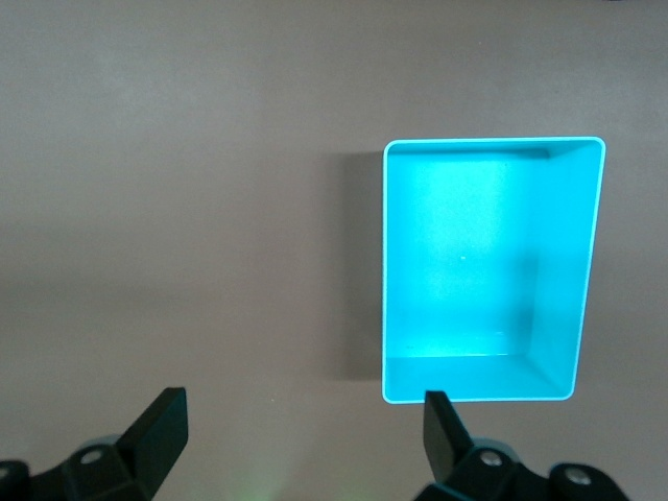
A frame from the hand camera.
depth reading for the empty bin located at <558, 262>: 0.517m
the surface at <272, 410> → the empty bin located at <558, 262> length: 0.461m
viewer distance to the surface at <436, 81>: 0.516m
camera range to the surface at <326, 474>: 0.647m
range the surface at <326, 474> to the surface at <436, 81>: 0.609m
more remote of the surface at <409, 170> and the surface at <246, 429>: the surface at <246, 429>
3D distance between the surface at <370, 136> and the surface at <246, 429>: 0.479m
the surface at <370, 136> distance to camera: 0.531m
